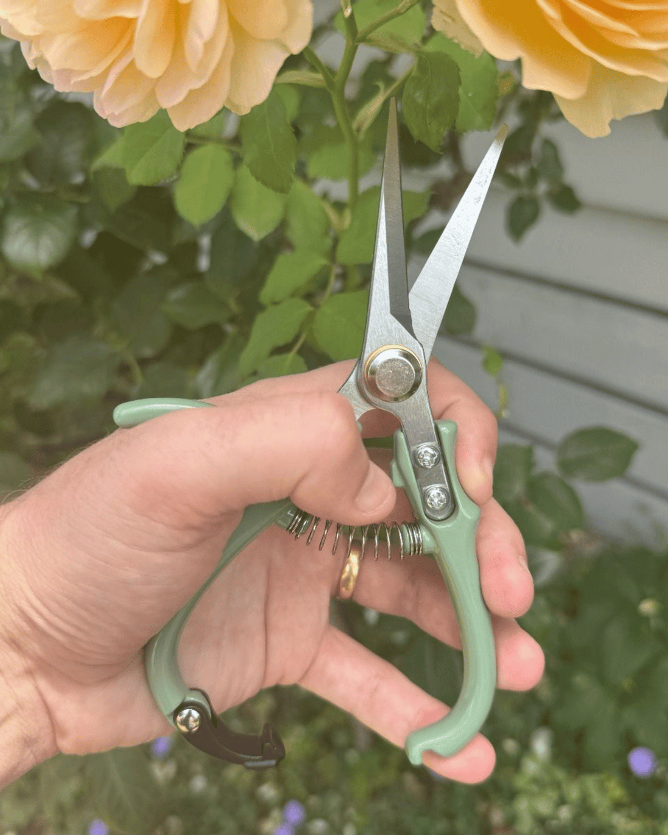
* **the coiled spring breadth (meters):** 0.008
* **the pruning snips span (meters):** 0.179
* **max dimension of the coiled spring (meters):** 0.036
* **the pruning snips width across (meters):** 0.098
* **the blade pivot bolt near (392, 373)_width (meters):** 0.015
